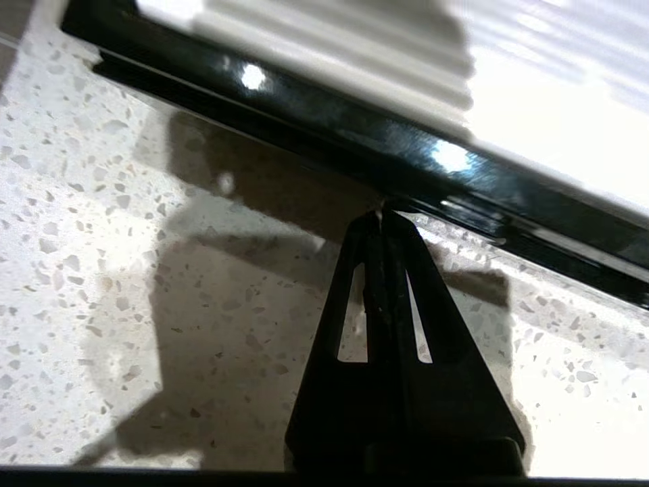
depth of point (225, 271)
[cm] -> 14.1
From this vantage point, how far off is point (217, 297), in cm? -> 14.2
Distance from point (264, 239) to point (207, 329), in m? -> 0.034
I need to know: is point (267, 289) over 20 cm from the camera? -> No.
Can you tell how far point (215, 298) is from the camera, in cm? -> 14.2
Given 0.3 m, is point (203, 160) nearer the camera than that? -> Yes.
